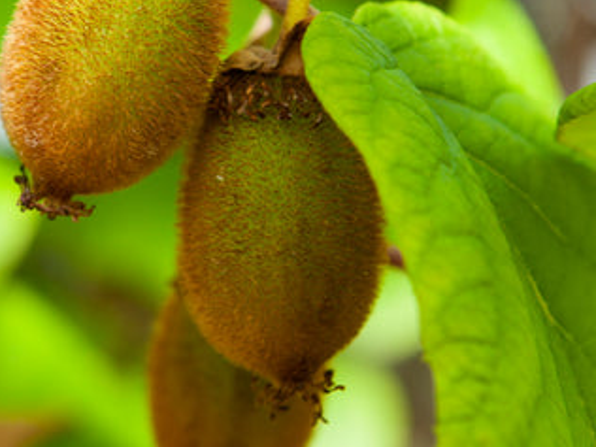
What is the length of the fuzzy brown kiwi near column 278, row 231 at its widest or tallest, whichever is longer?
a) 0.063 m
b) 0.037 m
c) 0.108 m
a) 0.063 m
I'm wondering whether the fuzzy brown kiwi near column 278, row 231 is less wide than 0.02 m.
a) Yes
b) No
b) No
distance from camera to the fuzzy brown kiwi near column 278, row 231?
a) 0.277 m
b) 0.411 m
b) 0.411 m
